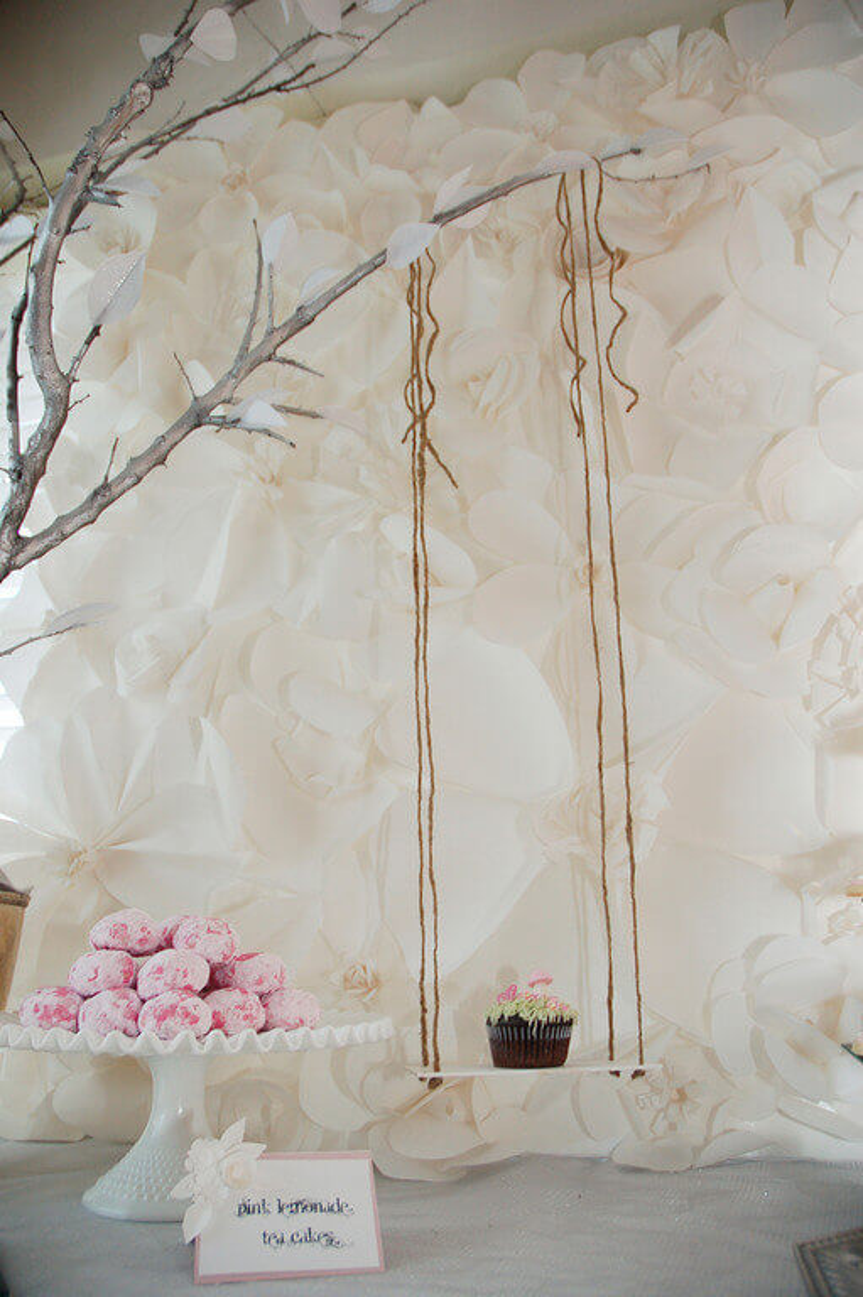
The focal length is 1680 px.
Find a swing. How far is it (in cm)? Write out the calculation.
Position in the image: (607, 676)
Edges: (519, 1074), (559, 183)
Span in pixels = √((559 − 519)² + (1074 − 183)²) = 892 px
Actual span ≈ 78.9 cm
Distance from the camera = focal length × actual span / span in pixels = 1680 × 78.9 / 892 = 148.6 cm
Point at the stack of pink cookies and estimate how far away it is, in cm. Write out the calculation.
Position in the image: (171, 982)
Edges: (29, 995), (313, 995)
Span in pixels = 313 − 29 = 284 px
Actual span ≈ 20.1 cm
Distance from the camera = focal length × actual span / span in pixels = 1680 × 20.1 / 284 = 118.9 cm
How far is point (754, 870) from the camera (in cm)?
136.8
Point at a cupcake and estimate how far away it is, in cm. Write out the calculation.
Position in the image: (529, 1025)
Edges: (517, 1066), (546, 973)
Span in pixels = √((546 − 517)² + (1066 − 973)²) = 97 px
Actual span ≈ 7.4 cm
Distance from the camera = focal length × actual span / span in pixels = 1680 × 7.4 / 97 = 128.2 cm
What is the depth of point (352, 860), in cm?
143.5
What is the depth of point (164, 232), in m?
1.661
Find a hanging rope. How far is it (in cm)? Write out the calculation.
Position in the image: (613, 578)
Edges: (600, 166), (640, 1058)
Span in pixels = √((640 − 600)² + (1058 − 166)²) = 893 px
Actual span ≈ 72.8 cm
Distance from the camera = focal length × actual span / span in pixels = 1680 × 72.8 / 893 = 137.0 cm
